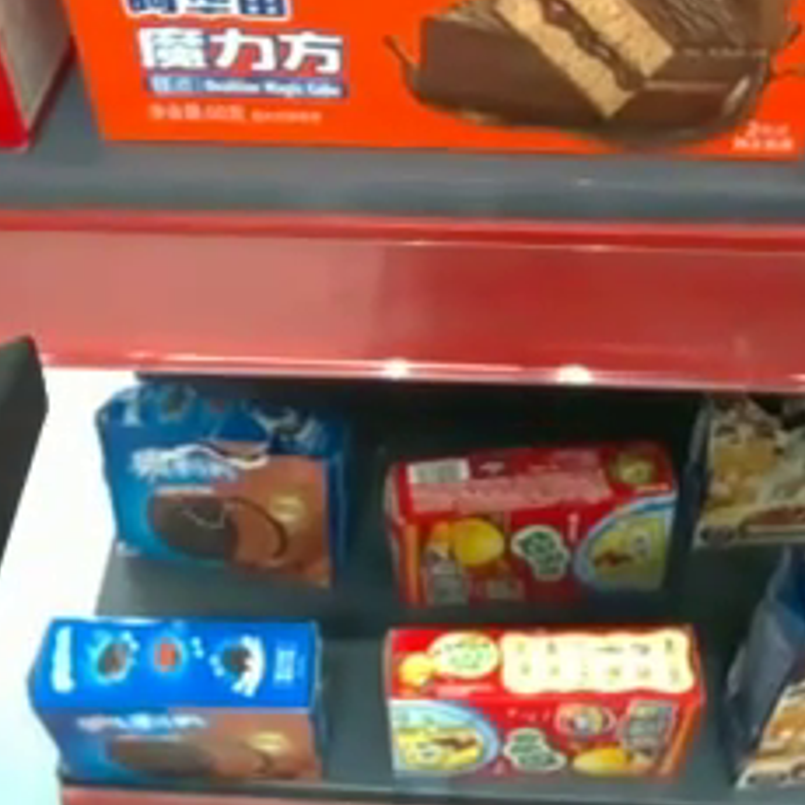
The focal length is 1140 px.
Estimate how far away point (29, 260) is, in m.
0.308
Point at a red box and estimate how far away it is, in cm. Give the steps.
Position in the image: (519, 701)
Endpoints: (390, 701), (701, 701)
Span in pixels = 701 - 390 = 311 px
Physical span ~ 15.7 cm
Depth = focal length * physical span / span in pixels = 1140 * 15.7 / 311 = 57.5 cm
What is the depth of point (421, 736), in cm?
60.1
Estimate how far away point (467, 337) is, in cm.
31.0
